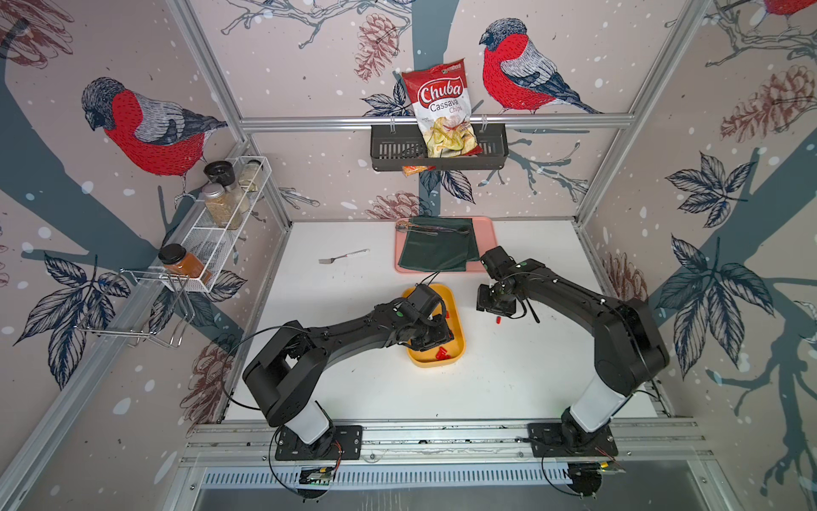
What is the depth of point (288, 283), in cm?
107.1
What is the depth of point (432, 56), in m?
0.847
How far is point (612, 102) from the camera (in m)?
0.935
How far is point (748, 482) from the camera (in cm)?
65.2
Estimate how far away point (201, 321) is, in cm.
81.0
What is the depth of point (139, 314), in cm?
58.2
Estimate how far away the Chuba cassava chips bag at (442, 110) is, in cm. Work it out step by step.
Edge pixels: (432, 65), (453, 156)
True span ≈ 24.9 cm
Span in the image = √((453 − 432)² + (156 − 65)²) = 93 px
Focal length ≈ 310 px
Distance = focal length × true span ÷ span in the image = 310 × 24.9 ÷ 93 = 83.0 cm
